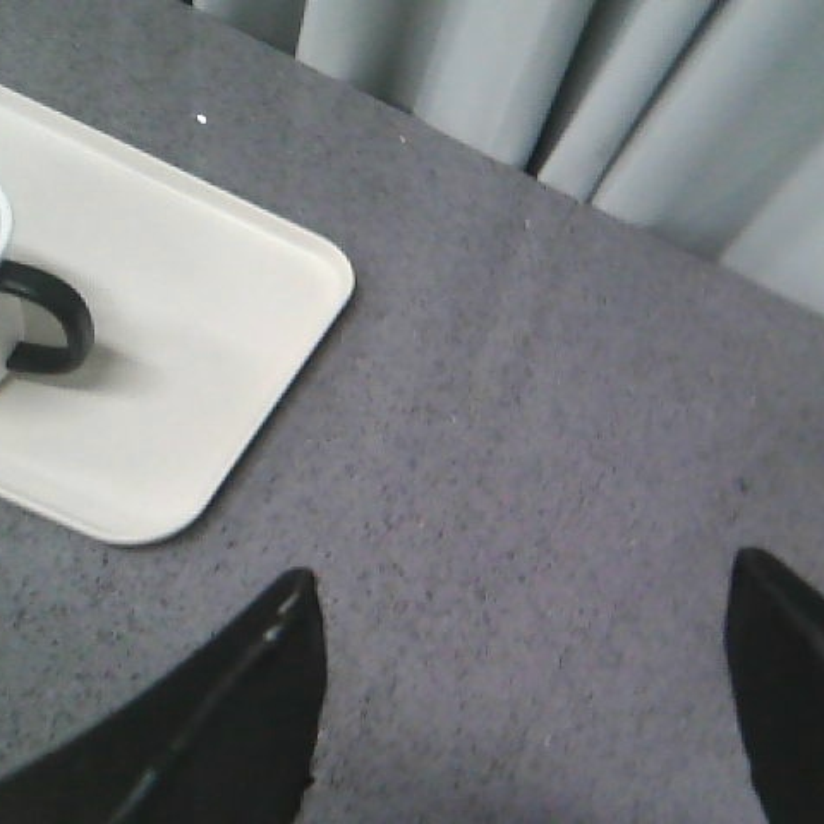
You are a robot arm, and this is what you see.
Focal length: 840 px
Relative to the jaws, the side-to-side position of the handle is 21.0 centimetres to the left.
Measured along the approach axis, the fingertips are short of the handle by 24.1 centimetres.
